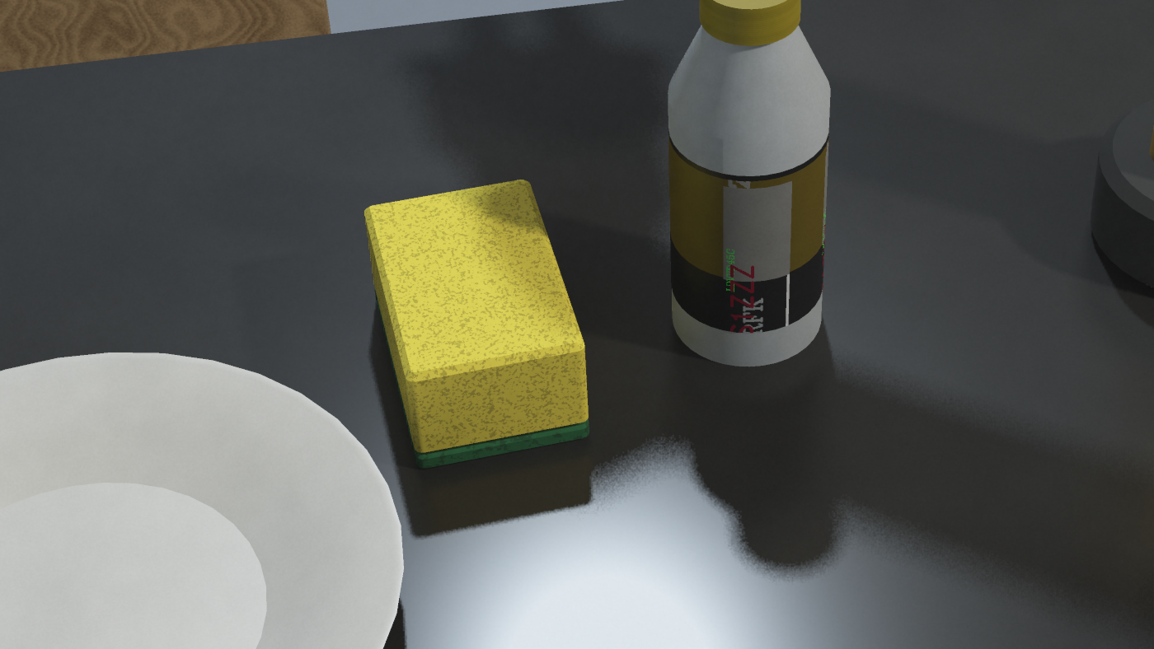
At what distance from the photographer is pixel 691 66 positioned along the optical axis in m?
0.692

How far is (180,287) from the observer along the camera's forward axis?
31.13 inches

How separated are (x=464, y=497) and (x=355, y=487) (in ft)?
0.124

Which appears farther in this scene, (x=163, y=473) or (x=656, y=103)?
(x=656, y=103)

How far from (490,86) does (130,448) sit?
222mm

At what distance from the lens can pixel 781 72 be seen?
68.2cm

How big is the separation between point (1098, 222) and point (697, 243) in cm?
14.9

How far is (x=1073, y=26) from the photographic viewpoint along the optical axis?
88.0cm

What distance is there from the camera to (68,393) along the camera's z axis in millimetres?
731

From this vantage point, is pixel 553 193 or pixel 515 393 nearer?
pixel 515 393

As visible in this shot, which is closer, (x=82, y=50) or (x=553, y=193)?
(x=553, y=193)

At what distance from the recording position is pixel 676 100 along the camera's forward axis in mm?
699

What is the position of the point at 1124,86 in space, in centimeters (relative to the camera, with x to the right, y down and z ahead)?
(20.2, -8.8, 85.1)

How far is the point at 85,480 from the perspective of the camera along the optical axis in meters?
0.718

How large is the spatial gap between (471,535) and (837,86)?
255 mm

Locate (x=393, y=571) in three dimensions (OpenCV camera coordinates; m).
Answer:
(-0.053, 0.071, 0.664)

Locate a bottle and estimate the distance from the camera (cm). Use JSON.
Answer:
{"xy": [748, 184], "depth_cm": 69.8}

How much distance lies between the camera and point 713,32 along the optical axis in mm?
678
